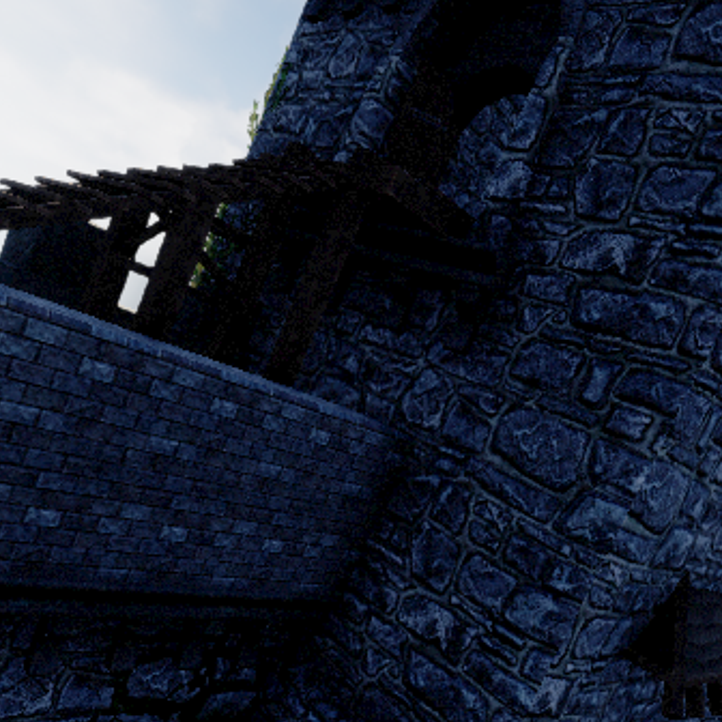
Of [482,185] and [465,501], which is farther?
[482,185]

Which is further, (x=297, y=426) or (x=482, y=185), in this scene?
(x=482, y=185)

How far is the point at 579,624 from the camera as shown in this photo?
25.1 feet

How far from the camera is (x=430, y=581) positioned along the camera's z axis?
8723mm

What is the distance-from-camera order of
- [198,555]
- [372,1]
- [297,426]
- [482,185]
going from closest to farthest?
[198,555], [297,426], [372,1], [482,185]

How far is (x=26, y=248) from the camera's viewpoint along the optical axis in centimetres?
972

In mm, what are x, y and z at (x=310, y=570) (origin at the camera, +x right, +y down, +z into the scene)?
(-688, 2839, 8904)

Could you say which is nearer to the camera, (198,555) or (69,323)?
(69,323)

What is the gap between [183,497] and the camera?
7.18 metres

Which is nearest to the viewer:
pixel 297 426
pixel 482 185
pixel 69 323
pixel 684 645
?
pixel 69 323

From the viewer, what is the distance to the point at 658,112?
28.8 feet

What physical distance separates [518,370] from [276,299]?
5.08 m

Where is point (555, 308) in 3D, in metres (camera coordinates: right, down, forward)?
(2.34, -0.57, 8.83)

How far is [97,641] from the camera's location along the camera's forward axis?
7.47 meters

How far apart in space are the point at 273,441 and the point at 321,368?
341 centimetres

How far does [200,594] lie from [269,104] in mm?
10070

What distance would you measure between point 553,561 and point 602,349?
2.51 m

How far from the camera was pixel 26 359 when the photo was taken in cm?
569

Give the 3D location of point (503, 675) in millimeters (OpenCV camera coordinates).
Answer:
(1655, 3688, 7743)

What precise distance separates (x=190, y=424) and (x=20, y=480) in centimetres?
176

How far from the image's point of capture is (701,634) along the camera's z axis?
9.52 m

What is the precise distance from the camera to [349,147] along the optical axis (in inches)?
470

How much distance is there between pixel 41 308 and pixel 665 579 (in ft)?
26.1
